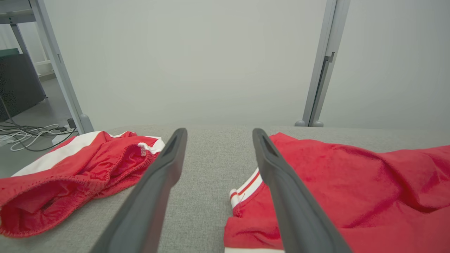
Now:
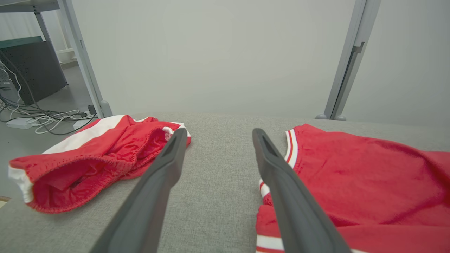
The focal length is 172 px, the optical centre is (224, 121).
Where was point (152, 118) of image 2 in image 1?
[129, 133]
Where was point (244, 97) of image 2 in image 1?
[226, 106]
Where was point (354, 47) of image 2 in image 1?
[326, 56]
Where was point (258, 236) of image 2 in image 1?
[225, 248]
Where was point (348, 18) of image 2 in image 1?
[318, 30]
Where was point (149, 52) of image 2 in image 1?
[129, 64]
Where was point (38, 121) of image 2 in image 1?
[13, 137]
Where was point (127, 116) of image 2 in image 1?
[103, 132]
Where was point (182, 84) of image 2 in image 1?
[164, 96]
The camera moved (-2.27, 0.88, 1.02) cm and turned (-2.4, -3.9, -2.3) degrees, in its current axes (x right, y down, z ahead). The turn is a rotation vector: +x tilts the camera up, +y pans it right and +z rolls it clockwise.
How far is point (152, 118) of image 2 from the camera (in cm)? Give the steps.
Same point in image 1: (129, 133)
Lens distortion: small
Without the rotation = (129, 133) rotated by (2.4, 3.9, 2.3) degrees = (144, 122)
Disparity in x = 144 − 152 = -8 px, too small to triangulate
Depth by eye ≈ 37.4 cm
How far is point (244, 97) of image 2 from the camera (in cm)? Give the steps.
Same point in image 1: (226, 106)
Lens distortion: small
Without the rotation = (226, 106) rotated by (2.4, 3.9, 2.3) degrees = (239, 99)
Disparity in x = 239 − 244 = -5 px, too small to triangulate
Depth by eye ≈ 68.7 cm
